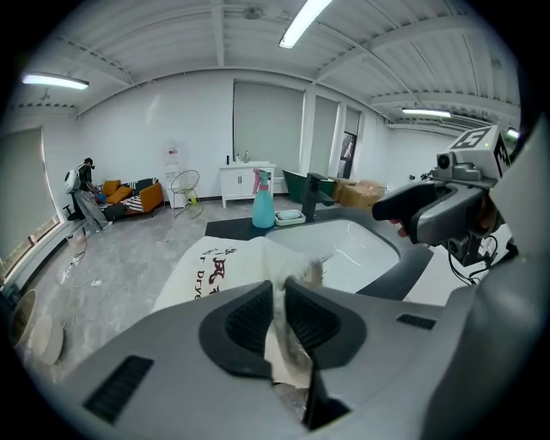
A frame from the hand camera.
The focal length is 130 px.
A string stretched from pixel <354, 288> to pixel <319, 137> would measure 11.5 ft.
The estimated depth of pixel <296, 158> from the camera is 9.5 ft.
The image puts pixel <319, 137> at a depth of 9.2 ft.
